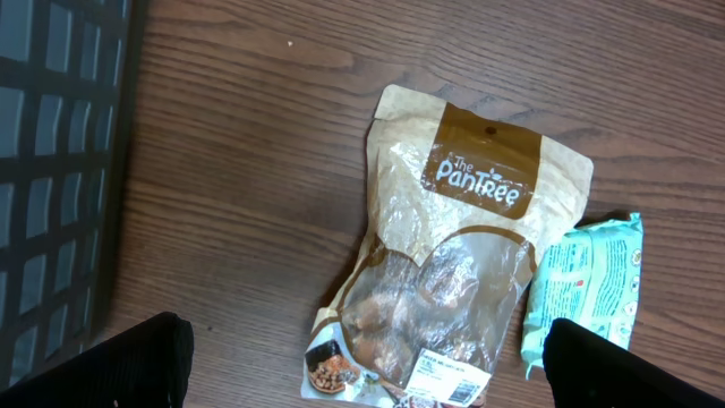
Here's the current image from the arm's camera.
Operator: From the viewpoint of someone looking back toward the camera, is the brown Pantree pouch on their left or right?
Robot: Left
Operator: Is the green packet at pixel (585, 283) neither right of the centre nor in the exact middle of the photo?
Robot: No
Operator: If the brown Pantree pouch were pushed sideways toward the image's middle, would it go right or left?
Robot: Left
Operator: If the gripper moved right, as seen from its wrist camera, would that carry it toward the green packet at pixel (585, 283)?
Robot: Yes
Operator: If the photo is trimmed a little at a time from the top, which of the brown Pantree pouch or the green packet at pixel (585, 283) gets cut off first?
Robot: The brown Pantree pouch
